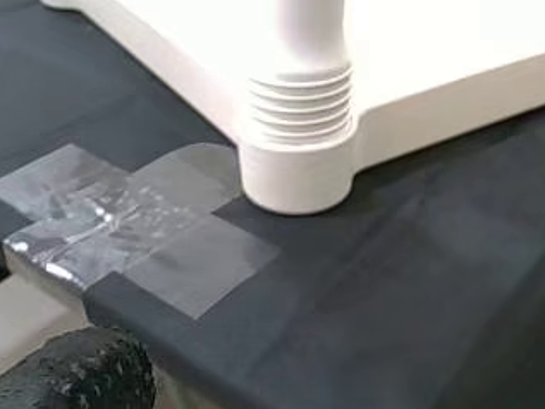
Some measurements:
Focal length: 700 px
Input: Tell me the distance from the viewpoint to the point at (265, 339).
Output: About 258 millimeters from the camera.
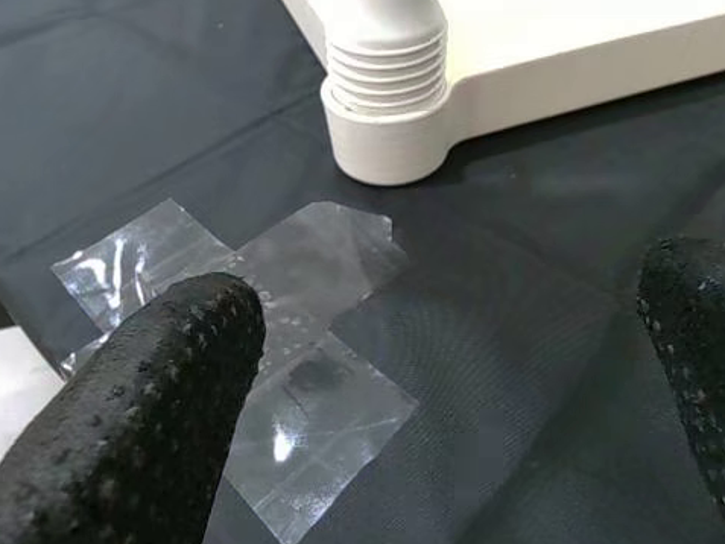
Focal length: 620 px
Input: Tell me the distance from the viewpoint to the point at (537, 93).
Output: About 250 millimeters from the camera.
